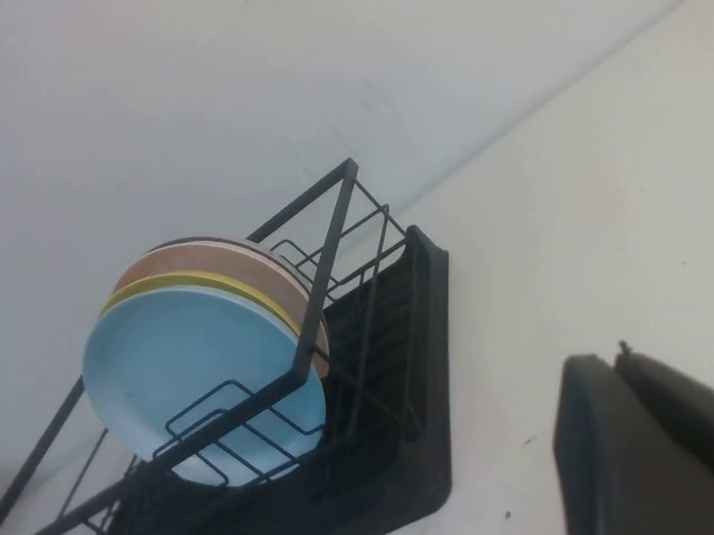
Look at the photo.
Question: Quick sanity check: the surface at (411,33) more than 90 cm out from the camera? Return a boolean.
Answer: false

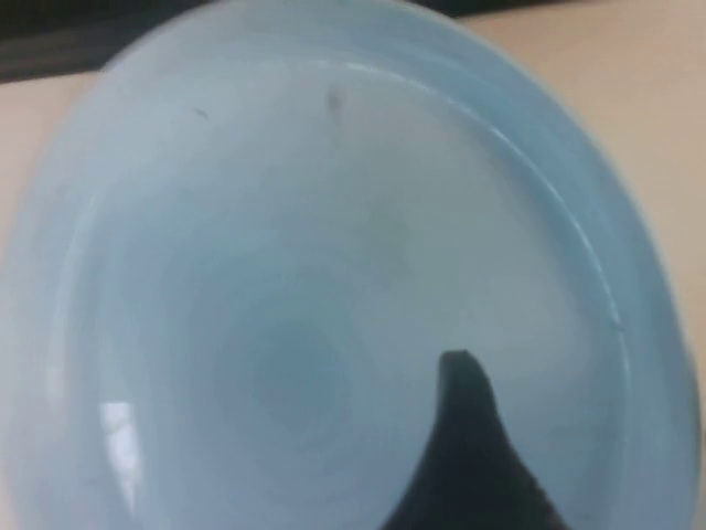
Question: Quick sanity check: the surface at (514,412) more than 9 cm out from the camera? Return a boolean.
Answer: true

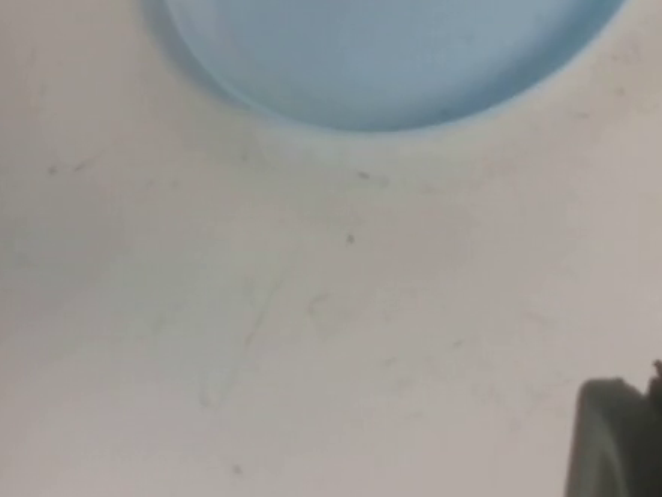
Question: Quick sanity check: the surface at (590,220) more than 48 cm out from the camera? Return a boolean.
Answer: false

